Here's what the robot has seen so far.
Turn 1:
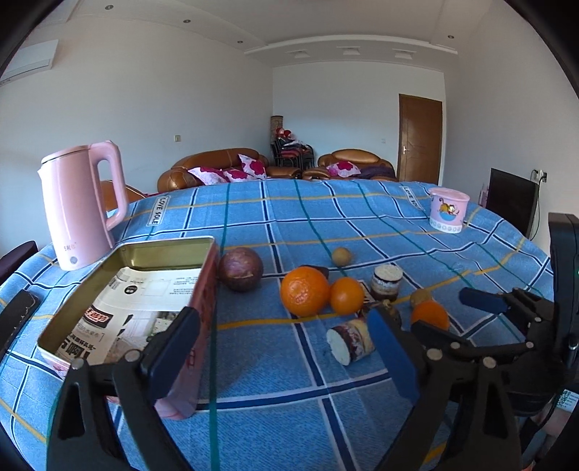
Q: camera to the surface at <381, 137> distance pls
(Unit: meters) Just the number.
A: 3.52
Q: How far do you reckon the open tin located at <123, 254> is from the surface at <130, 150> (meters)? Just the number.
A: 2.36
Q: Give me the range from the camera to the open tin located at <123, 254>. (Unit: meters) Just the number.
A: 0.25
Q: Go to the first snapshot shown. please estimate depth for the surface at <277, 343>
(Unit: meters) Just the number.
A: 0.17
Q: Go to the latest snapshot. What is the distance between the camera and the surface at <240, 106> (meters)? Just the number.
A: 3.20
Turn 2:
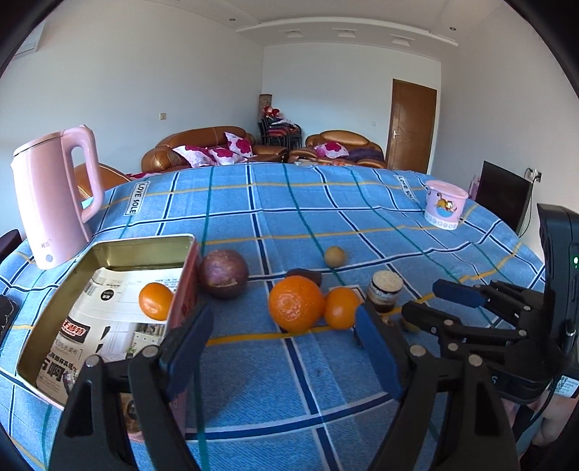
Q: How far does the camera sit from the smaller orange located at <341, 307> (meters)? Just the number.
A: 0.17
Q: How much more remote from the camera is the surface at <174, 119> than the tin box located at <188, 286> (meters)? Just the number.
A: 2.07
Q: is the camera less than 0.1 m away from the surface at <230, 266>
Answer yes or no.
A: No.
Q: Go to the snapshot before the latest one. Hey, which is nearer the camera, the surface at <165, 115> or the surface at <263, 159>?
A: surface at <165, 115>
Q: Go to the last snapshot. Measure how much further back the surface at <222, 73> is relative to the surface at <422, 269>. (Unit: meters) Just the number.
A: 2.37
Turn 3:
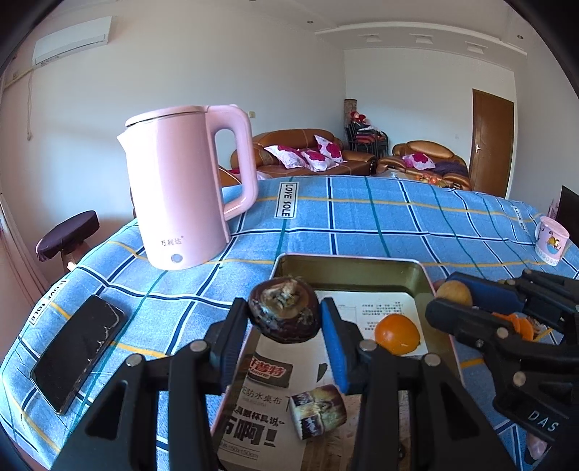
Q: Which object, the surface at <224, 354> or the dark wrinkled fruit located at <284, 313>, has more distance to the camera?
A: dark wrinkled fruit located at <284, 313>
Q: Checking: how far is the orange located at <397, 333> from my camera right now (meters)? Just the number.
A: 0.15
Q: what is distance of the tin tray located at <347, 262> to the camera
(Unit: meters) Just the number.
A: 0.21
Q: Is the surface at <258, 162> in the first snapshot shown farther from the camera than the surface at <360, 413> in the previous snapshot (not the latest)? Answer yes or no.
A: Yes.
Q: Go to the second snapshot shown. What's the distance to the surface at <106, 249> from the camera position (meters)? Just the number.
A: 0.21
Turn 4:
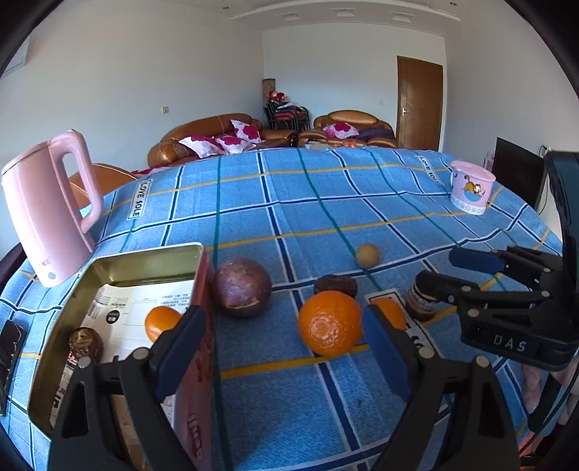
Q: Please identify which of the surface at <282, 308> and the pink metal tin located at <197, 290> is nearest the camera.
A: pink metal tin located at <197, 290>
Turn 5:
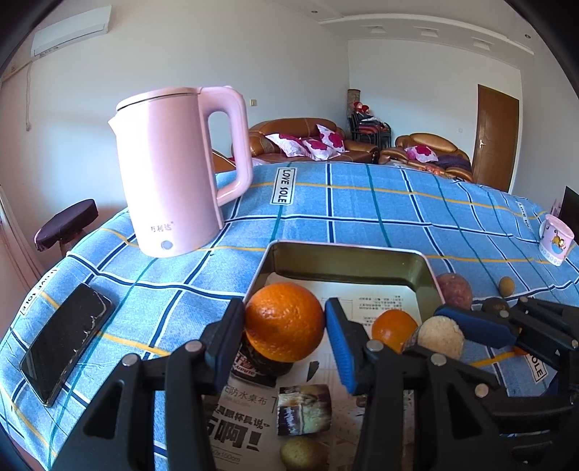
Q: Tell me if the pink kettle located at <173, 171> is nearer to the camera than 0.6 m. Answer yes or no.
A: Yes.
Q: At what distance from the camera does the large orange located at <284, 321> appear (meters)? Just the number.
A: 0.11
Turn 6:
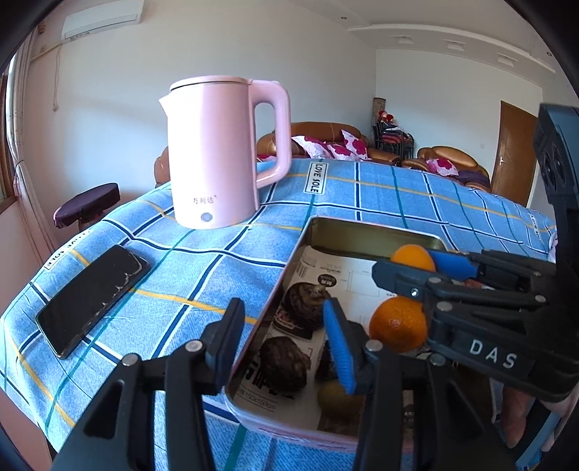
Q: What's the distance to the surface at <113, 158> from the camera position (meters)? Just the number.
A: 1.43
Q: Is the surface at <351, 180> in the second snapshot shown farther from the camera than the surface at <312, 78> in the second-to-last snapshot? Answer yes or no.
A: No.
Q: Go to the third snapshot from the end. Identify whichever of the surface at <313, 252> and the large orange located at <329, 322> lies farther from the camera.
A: surface at <313, 252>
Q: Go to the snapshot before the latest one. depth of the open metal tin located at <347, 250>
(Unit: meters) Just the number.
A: 0.20
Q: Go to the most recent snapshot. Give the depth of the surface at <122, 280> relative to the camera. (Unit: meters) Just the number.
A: 0.19
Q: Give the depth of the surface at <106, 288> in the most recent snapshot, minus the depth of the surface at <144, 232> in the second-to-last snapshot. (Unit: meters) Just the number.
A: -0.08
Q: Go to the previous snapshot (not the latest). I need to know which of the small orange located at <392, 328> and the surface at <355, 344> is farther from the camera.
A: small orange located at <392, 328>
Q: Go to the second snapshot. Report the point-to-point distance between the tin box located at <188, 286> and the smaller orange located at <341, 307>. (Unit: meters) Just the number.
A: 0.13
